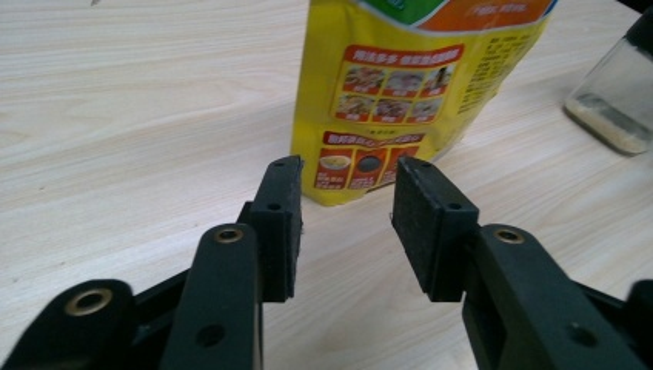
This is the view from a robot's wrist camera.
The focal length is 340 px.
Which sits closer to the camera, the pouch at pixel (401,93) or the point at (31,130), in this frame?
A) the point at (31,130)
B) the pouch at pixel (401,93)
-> B
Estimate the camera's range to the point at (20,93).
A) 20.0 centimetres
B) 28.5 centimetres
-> A
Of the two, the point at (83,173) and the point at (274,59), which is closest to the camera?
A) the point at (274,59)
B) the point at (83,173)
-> B
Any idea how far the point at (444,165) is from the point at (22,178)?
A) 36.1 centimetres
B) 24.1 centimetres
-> B
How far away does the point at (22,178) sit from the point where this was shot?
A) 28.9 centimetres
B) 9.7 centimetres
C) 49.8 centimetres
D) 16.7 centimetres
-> D
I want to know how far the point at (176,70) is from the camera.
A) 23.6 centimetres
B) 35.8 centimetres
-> A
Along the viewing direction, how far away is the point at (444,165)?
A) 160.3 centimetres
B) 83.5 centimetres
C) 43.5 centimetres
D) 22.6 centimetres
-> D
